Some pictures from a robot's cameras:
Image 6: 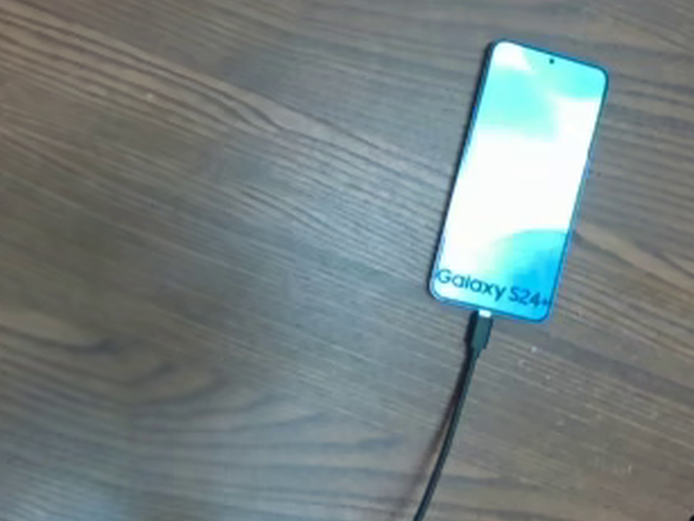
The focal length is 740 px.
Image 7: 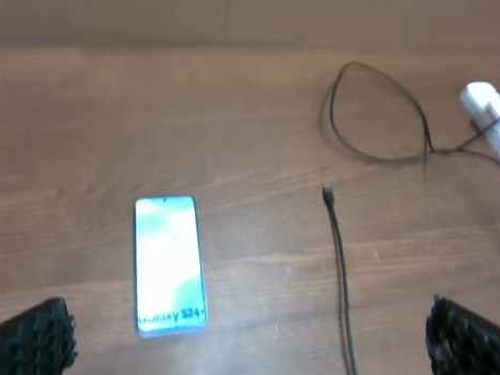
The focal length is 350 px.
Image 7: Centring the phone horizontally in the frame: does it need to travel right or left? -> right
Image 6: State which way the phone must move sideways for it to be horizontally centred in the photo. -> left
